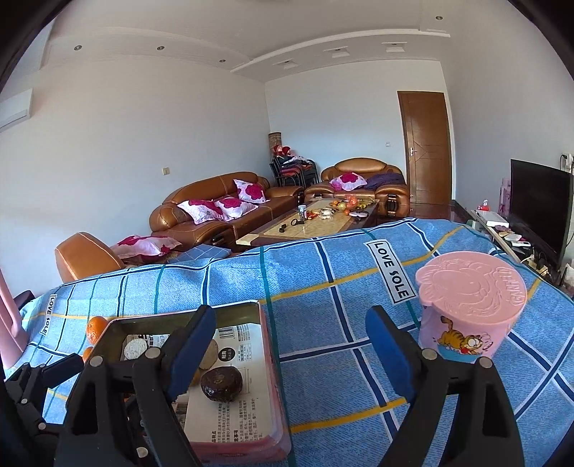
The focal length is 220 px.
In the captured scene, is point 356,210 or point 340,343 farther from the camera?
point 356,210

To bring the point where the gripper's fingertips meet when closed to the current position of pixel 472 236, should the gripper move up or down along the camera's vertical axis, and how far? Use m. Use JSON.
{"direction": "up", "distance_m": 0.051}

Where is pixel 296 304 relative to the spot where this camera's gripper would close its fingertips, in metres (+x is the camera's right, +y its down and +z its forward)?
(0.007, 0.029, 0.119)

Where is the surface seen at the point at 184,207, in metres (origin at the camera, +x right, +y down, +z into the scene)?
(-1.126, -0.427, 2.155)

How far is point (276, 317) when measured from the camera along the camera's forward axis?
243 millimetres

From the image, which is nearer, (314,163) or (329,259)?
(329,259)

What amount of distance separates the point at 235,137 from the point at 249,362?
12.549 ft

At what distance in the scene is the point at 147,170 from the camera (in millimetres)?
2092

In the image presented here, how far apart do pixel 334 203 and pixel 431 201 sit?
110.08 inches

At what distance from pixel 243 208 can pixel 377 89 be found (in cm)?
329.0

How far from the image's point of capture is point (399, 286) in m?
0.238

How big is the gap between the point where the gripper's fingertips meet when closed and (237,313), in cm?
11.8

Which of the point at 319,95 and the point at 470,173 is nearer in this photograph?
the point at 470,173

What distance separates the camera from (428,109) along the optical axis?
110.50 inches

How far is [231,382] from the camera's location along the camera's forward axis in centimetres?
15.1

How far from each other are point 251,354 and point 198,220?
2097 mm

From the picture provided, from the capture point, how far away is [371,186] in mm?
3023

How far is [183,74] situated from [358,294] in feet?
11.730

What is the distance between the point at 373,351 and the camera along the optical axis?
18.8cm

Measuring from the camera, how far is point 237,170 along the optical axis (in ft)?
11.331

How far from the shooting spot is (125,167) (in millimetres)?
1821

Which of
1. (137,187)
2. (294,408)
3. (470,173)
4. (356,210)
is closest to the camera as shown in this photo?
(294,408)

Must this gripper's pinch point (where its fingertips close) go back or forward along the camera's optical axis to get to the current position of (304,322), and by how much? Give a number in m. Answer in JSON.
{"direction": "forward", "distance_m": 0.105}

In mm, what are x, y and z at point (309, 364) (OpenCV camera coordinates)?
(19, 112, 189)

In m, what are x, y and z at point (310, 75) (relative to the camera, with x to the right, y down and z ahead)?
(0.412, -3.405, 3.378)

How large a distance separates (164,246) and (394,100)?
4169mm

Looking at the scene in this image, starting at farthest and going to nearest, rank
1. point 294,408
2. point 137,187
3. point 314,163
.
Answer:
point 314,163
point 137,187
point 294,408
